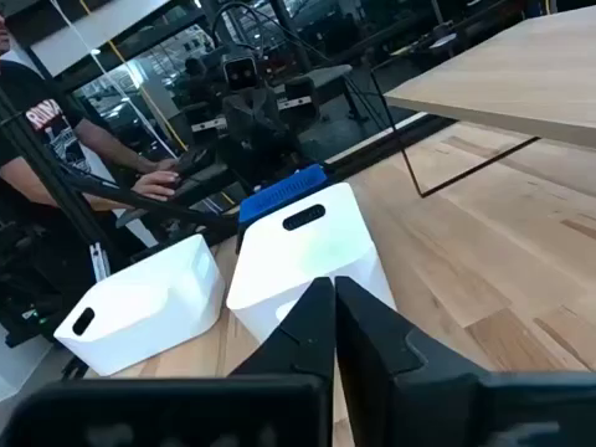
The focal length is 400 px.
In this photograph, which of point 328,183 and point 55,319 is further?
point 55,319

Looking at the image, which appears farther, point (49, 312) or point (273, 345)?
point (49, 312)

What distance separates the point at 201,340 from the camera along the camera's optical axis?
1.608ft

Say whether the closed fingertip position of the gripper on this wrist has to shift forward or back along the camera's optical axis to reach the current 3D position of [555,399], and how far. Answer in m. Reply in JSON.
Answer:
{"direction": "back", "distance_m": 0.074}

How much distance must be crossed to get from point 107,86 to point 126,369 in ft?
13.015

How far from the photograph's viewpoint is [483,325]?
12.25 inches

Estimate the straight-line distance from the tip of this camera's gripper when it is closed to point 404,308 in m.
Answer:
0.283

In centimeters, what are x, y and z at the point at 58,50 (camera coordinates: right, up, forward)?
(-222.3, 161.0, 373.7)

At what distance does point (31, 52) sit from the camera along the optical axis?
3.699m

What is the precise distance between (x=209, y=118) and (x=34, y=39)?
4.172 m

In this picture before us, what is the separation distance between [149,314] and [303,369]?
1.520ft

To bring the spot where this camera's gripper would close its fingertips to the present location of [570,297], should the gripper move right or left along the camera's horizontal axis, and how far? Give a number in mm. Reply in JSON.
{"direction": "right", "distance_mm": 190}

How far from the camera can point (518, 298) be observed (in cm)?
31.9

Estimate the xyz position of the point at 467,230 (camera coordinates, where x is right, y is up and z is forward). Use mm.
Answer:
(183, -7, 434)

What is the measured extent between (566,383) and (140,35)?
4.438 metres

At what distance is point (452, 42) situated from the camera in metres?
2.327

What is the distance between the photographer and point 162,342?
0.501m

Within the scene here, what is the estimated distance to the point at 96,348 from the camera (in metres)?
0.498

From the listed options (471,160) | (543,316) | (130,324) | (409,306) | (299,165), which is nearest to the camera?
(543,316)

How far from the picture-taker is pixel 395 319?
0.078 metres

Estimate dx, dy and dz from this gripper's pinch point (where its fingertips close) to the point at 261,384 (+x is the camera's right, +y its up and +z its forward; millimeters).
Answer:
(-14, 4, -73)

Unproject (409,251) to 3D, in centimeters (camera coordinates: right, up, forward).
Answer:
(12.4, -3.1, 45.2)

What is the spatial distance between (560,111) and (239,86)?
1.519 ft

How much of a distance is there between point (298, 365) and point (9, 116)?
2.585ft

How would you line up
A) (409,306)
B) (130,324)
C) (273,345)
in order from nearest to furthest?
(273,345) → (409,306) → (130,324)

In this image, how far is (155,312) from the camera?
1.569 feet

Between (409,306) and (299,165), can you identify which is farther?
(299,165)
